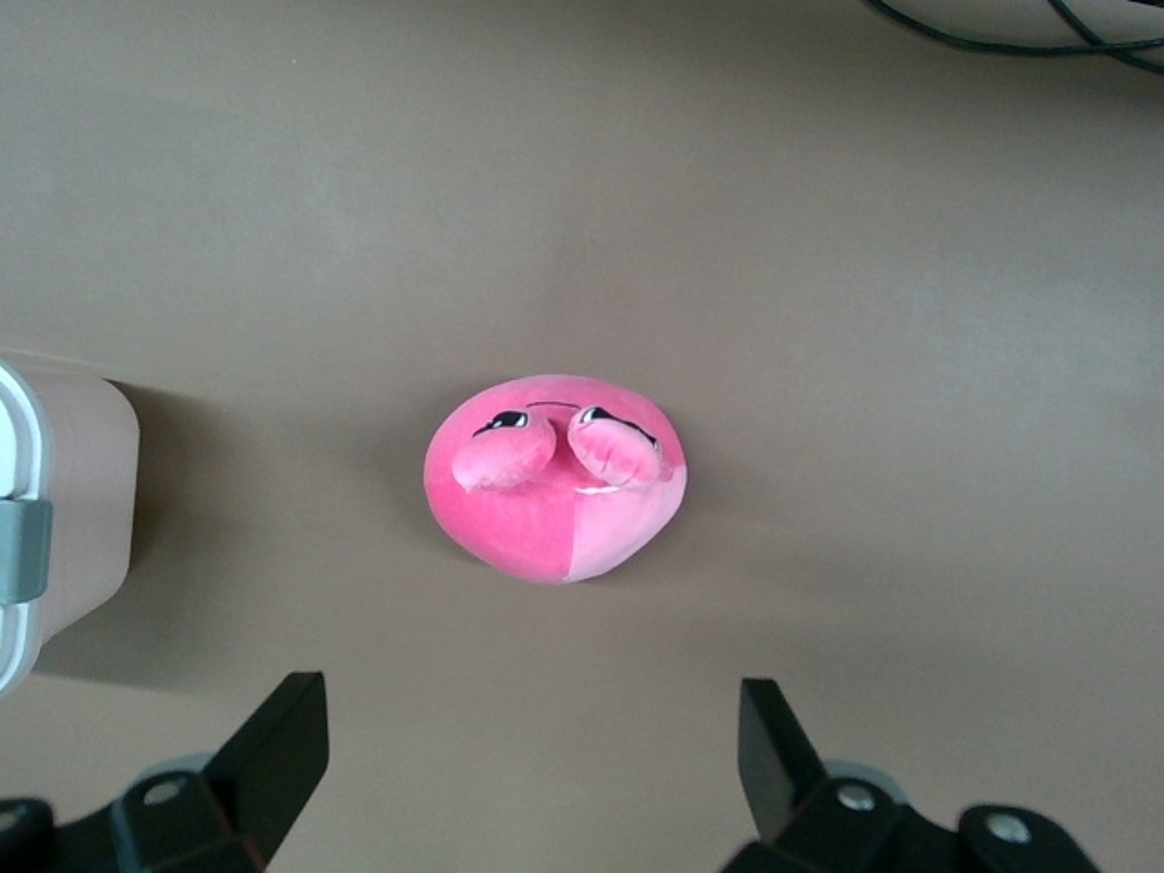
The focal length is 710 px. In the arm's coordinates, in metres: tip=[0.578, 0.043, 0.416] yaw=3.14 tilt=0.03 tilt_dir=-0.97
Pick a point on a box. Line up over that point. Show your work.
Box: pixel (46, 528)
Spot straight below the gripper: (572, 500)
Error right in the image ~ -0.330 m
Error up in the image ~ -0.016 m
Image right, in the arm's axes = (cos(yaw), sin(yaw)) = (cos(3.14), sin(3.14)) = (-1.000, 0.002)
Image up, in the arm's axes = (-sin(yaw), cos(yaw)) = (-0.002, -1.000)
Move = error right * image right + error up * image up = -0.330 * (-1.000, 0.002) + (-0.016) * (-0.002, -1.000) = (0.330, 0.015) m
New position = tip + move = (0.578, 0.043) + (0.330, 0.015) = (0.908, 0.058) m
Distance to move = sqrt(0.330**2 + 0.015**2) = 0.330 m
Lined up already (within 0.02 m)? 0.330 >= 0.02, so no
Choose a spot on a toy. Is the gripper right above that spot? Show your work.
Toy: pixel (555, 475)
Spot straight below the gripper: (572, 500)
Error right in the image ~ -0.009 m
Error up in the image ~ 0.015 m
Image right, in the arm's axes = (cos(yaw), sin(yaw)) = (cos(3.14), sin(3.14)) = (-1.000, 0.002)
Image up, in the arm's axes = (-sin(yaw), cos(yaw)) = (-0.002, -1.000)
Move = error right * image right + error up * image up = -0.009 * (-1.000, 0.002) + 0.015 * (-0.002, -1.000) = (0.009, -0.015) m
New position = tip + move = (0.578, 0.043) + (0.009, -0.015) = (0.587, 0.028) m
Distance to move = sqrt(0.009**2 + (-0.015)**2) = 0.017 m
Lined up (within 0.02 m)? 0.017 < 0.02, so yes
